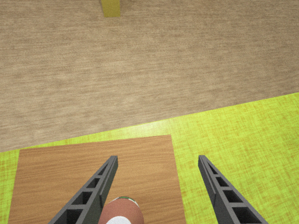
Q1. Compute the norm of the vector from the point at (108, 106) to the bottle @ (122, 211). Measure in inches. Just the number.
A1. 40.7

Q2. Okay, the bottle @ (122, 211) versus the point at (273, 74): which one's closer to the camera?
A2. bottle @ (122, 211)

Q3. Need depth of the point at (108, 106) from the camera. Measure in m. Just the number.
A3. 1.192

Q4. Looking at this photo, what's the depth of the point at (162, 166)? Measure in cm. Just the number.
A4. 34.7

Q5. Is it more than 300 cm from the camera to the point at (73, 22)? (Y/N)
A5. N

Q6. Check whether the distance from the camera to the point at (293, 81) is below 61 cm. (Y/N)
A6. N

